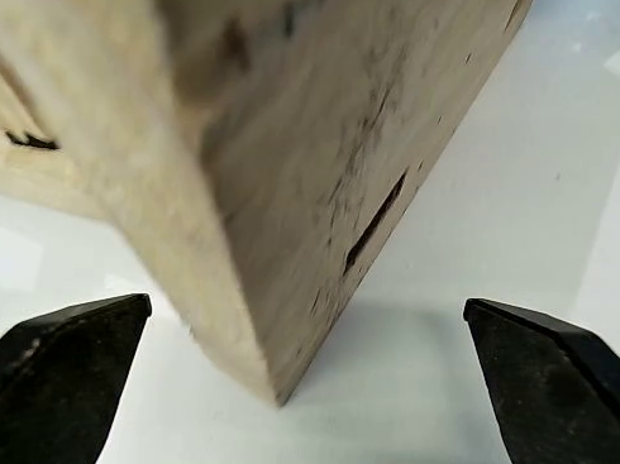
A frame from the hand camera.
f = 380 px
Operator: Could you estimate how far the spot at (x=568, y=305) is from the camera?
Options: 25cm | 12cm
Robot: 12cm
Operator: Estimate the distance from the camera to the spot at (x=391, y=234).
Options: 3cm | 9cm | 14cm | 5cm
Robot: 14cm
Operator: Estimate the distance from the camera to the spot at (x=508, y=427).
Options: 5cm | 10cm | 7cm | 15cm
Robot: 7cm
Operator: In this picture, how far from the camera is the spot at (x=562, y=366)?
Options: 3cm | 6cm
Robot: 6cm
